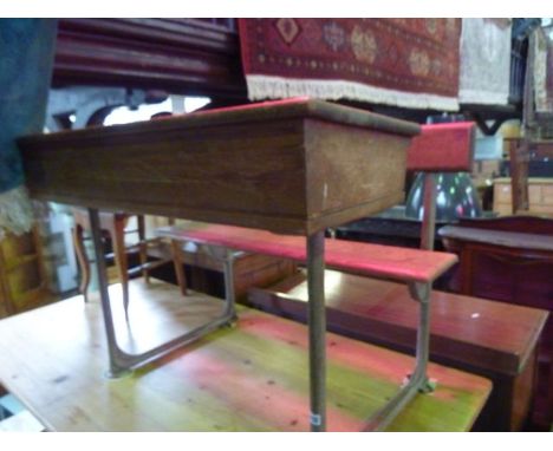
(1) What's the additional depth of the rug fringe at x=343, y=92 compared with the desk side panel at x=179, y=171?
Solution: 1.40 meters
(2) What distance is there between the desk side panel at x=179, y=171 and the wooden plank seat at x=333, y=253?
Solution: 0.76 meters
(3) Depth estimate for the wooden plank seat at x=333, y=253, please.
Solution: 1.92 meters
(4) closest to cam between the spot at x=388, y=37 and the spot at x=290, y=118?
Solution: The spot at x=290, y=118
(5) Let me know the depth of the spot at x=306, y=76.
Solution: 2.58 meters
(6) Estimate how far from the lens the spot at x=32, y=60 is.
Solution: 1.55 meters
